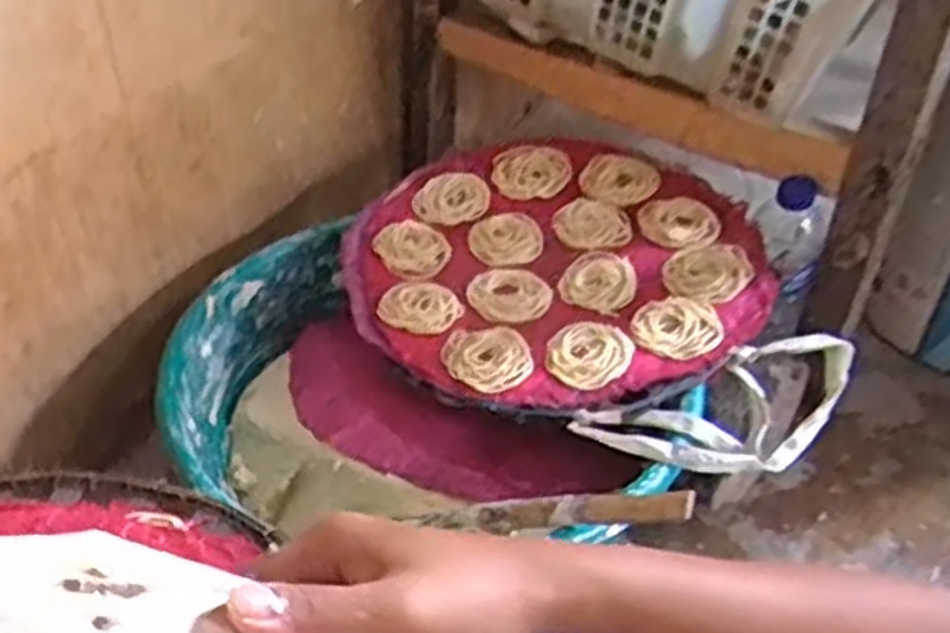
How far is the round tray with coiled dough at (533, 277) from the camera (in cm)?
90.3
